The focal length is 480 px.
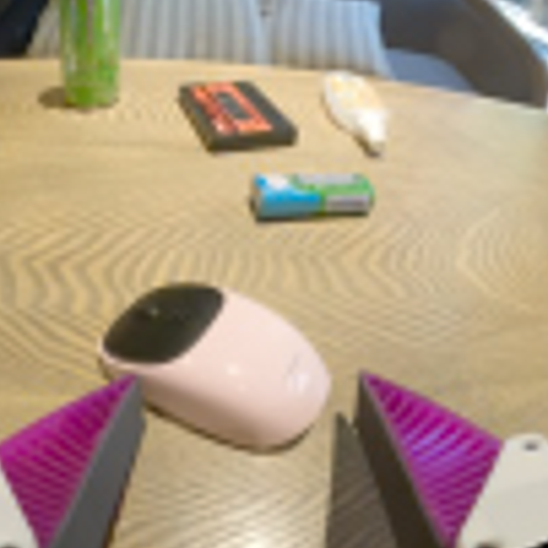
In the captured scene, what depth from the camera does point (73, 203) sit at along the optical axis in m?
0.307

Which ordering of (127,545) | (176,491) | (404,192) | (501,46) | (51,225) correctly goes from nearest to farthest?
(127,545) < (176,491) < (51,225) < (404,192) < (501,46)

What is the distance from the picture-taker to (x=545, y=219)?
1.237ft

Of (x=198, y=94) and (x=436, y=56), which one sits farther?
(x=436, y=56)

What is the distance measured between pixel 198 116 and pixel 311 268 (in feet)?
0.645

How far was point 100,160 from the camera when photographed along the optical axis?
35.1 centimetres

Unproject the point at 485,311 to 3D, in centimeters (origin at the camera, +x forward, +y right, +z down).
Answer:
(28.3, 13.5, 2.8)

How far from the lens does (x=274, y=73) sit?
539mm

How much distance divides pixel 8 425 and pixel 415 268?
25.6 centimetres

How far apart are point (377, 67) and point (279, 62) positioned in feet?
0.801

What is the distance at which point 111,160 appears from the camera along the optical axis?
353mm

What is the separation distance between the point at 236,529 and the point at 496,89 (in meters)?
1.268

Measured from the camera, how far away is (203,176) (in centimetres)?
35.2

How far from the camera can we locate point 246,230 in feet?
1.021

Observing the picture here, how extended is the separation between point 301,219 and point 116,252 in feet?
0.419

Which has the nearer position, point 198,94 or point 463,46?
point 198,94

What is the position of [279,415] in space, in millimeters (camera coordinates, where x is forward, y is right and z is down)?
(191, 3, 59)

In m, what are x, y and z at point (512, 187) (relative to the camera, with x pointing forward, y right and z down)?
(0.412, 0.232, -0.075)

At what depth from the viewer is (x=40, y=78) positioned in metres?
0.460

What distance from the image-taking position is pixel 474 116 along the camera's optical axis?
53.5cm

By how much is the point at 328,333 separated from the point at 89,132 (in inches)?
10.79

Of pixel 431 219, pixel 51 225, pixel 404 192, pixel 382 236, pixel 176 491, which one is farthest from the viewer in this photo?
pixel 404 192

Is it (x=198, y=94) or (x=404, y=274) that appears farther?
(x=198, y=94)
